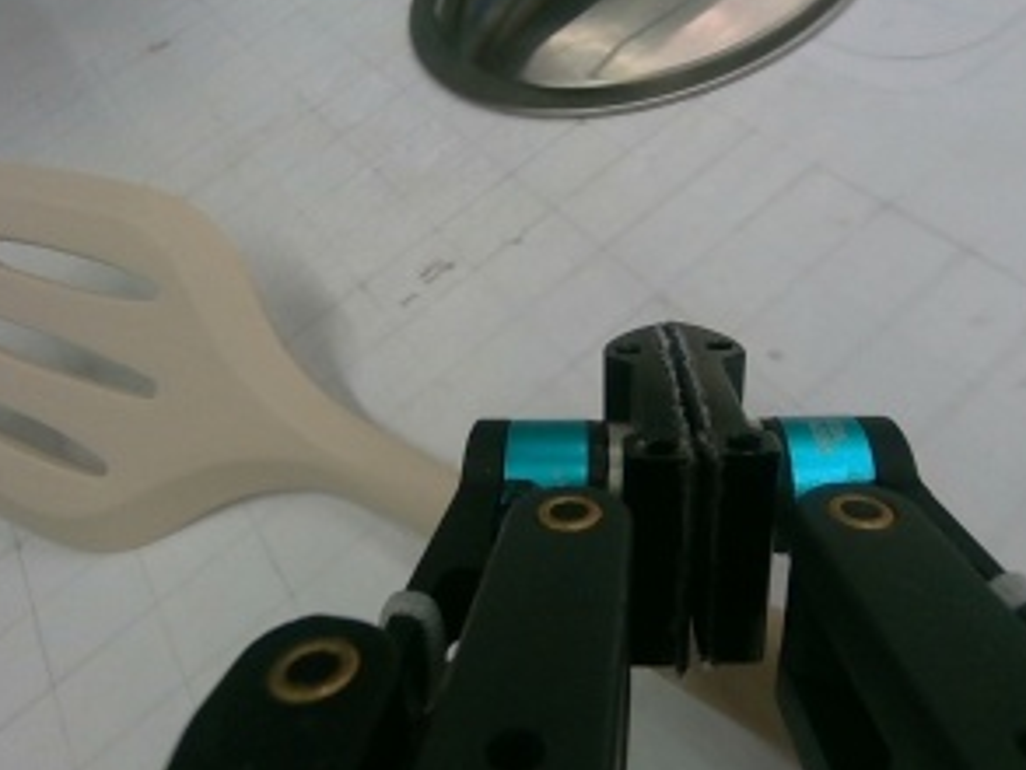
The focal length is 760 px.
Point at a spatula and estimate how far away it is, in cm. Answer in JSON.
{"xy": [8, 278], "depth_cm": 16.3}
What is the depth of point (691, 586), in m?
0.075
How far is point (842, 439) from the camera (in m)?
0.075
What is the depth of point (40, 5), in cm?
33.8
